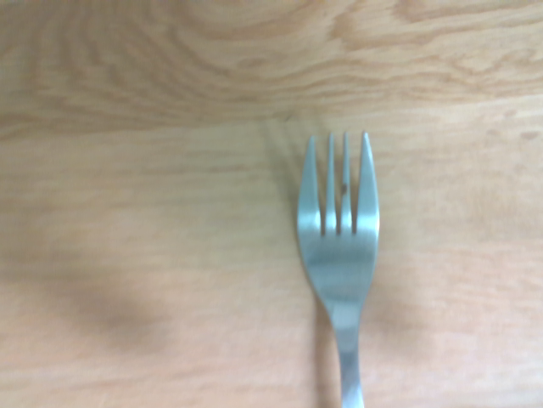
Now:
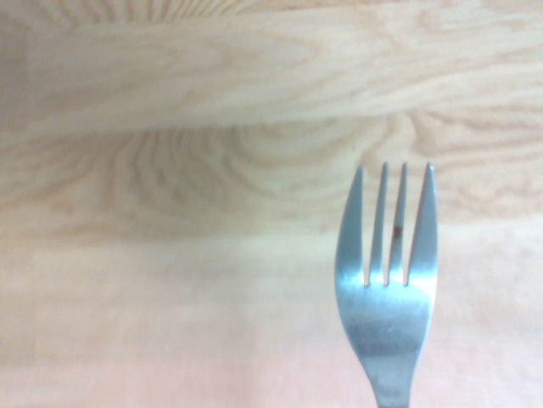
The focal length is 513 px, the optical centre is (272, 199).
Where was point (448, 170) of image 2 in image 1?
[438, 38]
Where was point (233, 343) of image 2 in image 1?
[182, 249]
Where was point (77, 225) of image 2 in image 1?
out of view
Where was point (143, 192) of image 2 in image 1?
[71, 73]
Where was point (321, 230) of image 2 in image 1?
[285, 115]
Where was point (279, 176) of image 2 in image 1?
[233, 51]
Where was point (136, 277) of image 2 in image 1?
[65, 174]
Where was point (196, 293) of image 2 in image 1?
[137, 192]
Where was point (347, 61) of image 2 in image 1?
out of view
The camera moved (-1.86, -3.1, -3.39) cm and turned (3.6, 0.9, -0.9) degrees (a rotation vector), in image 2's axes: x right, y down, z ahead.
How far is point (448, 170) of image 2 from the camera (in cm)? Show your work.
In image 1: (438, 38)
Lens distortion: small
Corrected for the turn = (438, 38) rotated by (-3.6, -0.9, 0.9) degrees = (429, 76)
Parallax in y = 76 - 170 = -94 px
Pixels from centre = 76 - 199 = -123 px
Depth = (focal length · move down - pixels from centre · move ahead) / parallax = (513 · (-3.1) - (-123) · (-3.39)) / (-94) = (-1590.3 - 416.97) / (-94) = -2007.27 / (-94) = 21.4 cm
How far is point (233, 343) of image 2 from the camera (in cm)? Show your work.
In image 1: (182, 249)
Lens distortion: small
Corrected for the turn = (182, 249) rotated by (-3.6, -0.9, 0.9) degrees = (172, 280)
Parallax in y = 280 - 343 = -63 px
Pixels from centre = 280 - 199 = 81 px
Depth = (focal length · move down - pixels from centre · move ahead) / parallax = (513 · (-3.1) - 81 · (-3.39)) / (-63) = (-1590.3 - (-274.59)) / (-63) = -1315.71 / (-63) = 20.9 cm
